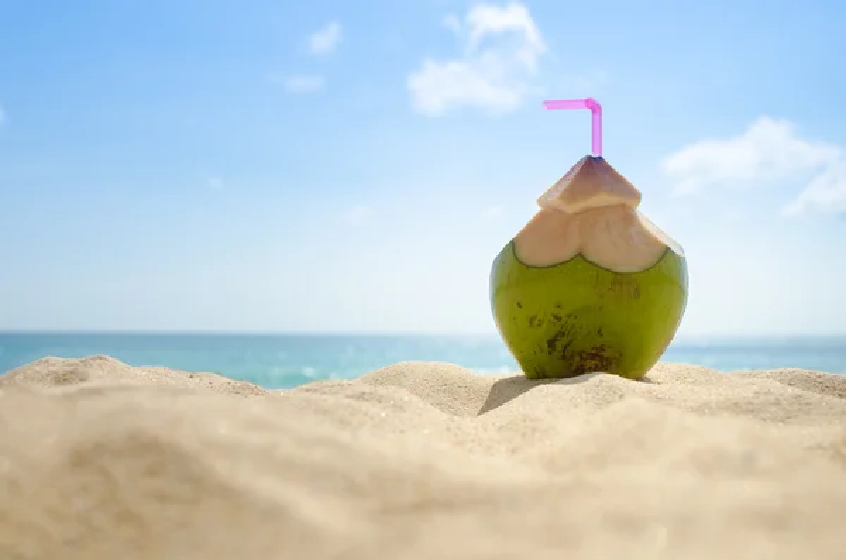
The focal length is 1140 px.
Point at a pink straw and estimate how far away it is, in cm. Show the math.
Pixel: (594, 119)
Opposite edges: (566, 99), (601, 154)
Size in pixels = √((601 − 566)² + (154 − 99)²) = 65 px
Actual size ≈ 5.2 cm
Depth = focal length × actual size / size in pixels = 1140 × 5.2 / 65 = 91.2 cm
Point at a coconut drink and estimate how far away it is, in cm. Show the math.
Pixel: (590, 277)
Opposite edges: (584, 373), (595, 102)
Size in pixels = √((595 − 584)² + (373 − 102)²) = 271 px
Actual size ≈ 19.8 cm
Depth = focal length × actual size / size in pixels = 1140 × 19.8 / 271 = 83.3 cm
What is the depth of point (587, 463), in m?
0.551
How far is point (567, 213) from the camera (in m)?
0.853
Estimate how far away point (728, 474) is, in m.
0.543
